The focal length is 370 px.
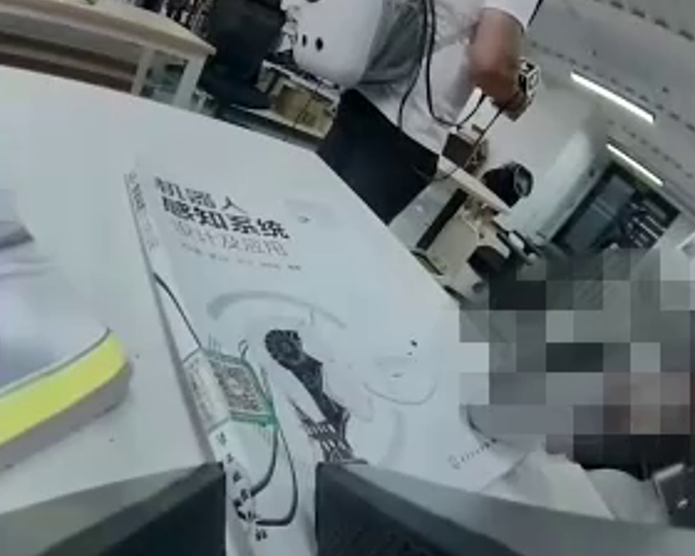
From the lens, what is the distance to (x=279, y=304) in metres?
0.207

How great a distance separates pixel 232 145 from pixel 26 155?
23.5 centimetres

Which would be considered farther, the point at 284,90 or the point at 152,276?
the point at 284,90

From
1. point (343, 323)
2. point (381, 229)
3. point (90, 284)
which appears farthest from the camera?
point (381, 229)

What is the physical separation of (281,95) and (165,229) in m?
3.900

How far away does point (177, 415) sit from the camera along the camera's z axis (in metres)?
0.120

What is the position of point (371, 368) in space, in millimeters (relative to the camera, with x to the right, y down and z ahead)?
(14, 51, 209)

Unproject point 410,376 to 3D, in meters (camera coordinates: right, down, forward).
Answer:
(0.039, 0.059, 0.226)

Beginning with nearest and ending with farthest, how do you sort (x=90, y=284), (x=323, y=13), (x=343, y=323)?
(x=90, y=284), (x=343, y=323), (x=323, y=13)

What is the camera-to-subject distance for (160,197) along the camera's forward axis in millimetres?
221

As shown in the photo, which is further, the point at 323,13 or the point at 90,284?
the point at 323,13

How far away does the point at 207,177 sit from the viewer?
0.287m

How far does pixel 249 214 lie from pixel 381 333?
0.431 ft

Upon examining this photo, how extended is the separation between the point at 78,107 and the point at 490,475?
42.7cm

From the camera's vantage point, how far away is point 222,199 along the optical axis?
10.57 inches

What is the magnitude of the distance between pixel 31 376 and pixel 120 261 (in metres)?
0.090

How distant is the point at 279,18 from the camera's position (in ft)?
6.990

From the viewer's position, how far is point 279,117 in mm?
3658

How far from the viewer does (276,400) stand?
15.1cm

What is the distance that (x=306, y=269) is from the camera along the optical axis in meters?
0.256

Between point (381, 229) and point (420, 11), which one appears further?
point (420, 11)

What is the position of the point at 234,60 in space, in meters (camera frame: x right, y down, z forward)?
(-0.683, -1.435, 2.164)

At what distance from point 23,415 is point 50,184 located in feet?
0.530
